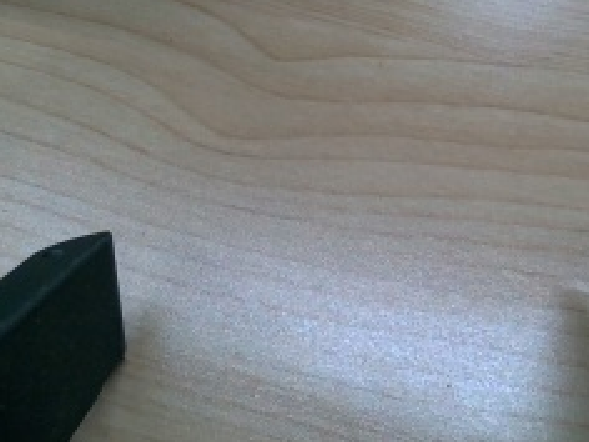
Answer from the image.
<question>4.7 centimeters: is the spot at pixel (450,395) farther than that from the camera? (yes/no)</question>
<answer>yes</answer>
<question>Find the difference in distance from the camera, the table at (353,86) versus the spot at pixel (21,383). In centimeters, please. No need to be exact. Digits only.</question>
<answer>8</answer>
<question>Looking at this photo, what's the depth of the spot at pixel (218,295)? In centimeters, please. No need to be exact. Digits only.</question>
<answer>13</answer>
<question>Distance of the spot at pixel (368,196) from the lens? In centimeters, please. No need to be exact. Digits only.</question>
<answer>13</answer>
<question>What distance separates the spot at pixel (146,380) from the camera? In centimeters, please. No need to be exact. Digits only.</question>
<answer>12</answer>
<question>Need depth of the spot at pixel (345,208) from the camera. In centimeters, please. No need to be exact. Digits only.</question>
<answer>13</answer>
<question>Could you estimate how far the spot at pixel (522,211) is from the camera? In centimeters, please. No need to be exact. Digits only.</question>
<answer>13</answer>
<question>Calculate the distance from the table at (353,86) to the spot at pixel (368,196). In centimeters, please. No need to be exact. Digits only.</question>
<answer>4</answer>
